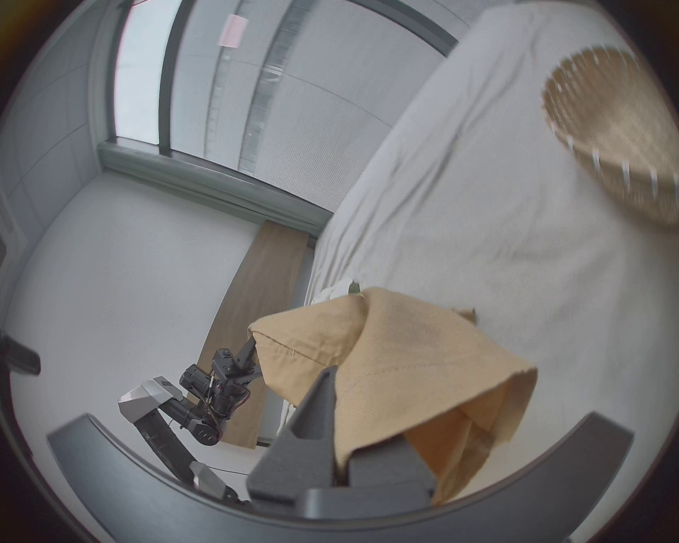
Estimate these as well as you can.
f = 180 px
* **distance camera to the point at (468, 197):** 28 cm
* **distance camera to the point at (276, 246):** 134 cm
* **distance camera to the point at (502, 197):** 21 cm
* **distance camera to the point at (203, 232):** 119 cm
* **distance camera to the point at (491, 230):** 22 cm
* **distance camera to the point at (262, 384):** 81 cm
